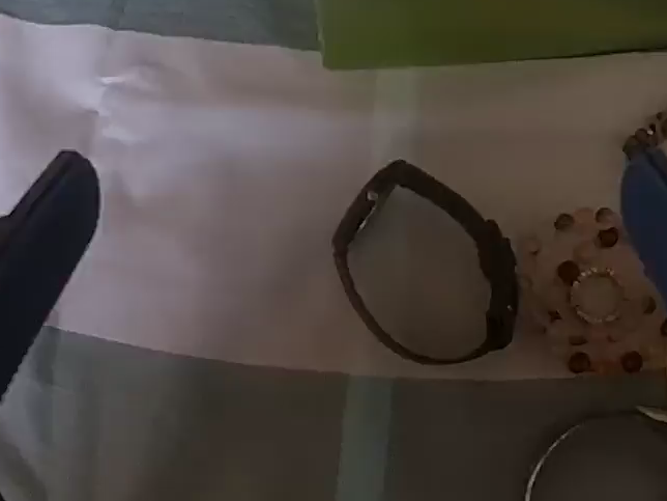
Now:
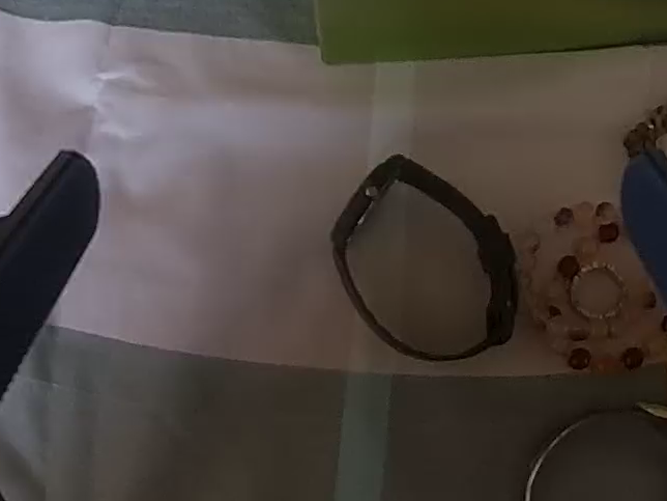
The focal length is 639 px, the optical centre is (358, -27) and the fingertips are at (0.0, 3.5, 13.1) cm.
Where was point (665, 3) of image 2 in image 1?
out of view
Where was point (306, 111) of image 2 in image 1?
[307, 116]
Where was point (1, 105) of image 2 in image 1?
[4, 107]
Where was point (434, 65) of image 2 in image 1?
[436, 71]
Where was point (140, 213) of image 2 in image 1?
[142, 215]
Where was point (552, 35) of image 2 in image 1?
[553, 42]
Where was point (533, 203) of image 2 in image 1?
[534, 209]
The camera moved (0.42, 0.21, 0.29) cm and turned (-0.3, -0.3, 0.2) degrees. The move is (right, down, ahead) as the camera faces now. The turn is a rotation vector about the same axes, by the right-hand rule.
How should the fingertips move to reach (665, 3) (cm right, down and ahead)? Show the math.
In image 1: out of view, so can't triangulate
Depth by eye ~ 22.7 cm
Right of the camera ~ 11.9 cm
Down from the camera ~ 1.2 cm
From the fingertips = (right, down, depth) - fingertips = (11.9, 1.2, 22.7) - (0.0, 3.5, 13.1) = (11.9, -2.3, 9.6) cm
Between the fingers? no
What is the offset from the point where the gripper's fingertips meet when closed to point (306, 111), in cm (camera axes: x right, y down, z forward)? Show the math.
In image 1: (307, 116)
Lens distortion: small
Without the rotation = (307, 116) rotated by (0.3, 0.3, -0.2) degrees = (311, 113)
Shift in x = 311 - 306 = 5 px, too small to triangulate
Depth by eye ~ 24.0 cm
Right of the camera = (x - centre x) * depth / focal length = (306 - 358) * 24.0 / 639 = -2.0 cm
Down from the camera = (y - centre y) * depth / focal length = (111 - (-27)) * 24.0 / 639 = 5.2 cm
From the fingertips = (right, down, depth) - fingertips = (-2.0, 5.2, 24.0) - (0.0, 3.5, 13.1) = (-2.0, 1.7, 10.9) cm
Between the fingers? no
